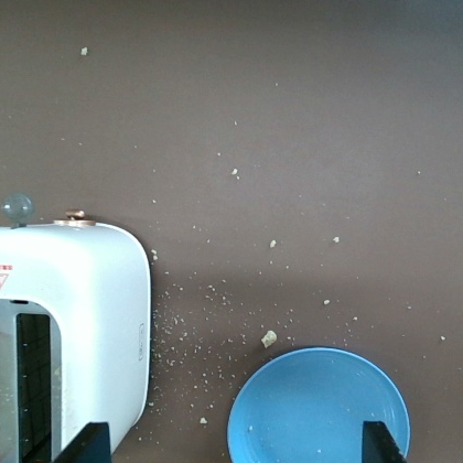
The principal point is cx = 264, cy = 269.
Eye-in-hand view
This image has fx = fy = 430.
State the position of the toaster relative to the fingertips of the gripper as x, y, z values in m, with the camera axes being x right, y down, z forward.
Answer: (-0.136, -0.049, 0.141)
